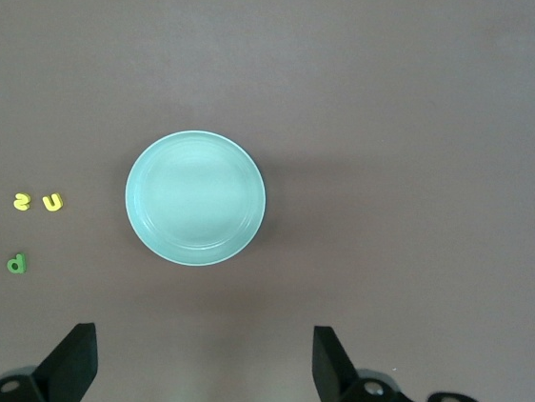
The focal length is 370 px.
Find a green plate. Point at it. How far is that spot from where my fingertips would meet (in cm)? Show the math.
Where the fingertips would meet: pixel (208, 335), depth ≈ 16.4 cm
Green plate: pixel (194, 196), depth ≈ 54.4 cm
Forward = object depth - fingertip depth = 54.4 - 16.4 = 38.0 cm
Right of the fingertips ≈ -4.5 cm
Down from the fingertips ≈ -6.7 cm
Straight-line distance = sqrt(forward^2 + right^2 + down^2) = sqrt(38.0^2 + (-4.5)^2 + (-6.7)^2) = 38.8 cm
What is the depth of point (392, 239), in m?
0.566
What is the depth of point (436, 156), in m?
0.537
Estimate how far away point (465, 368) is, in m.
0.621
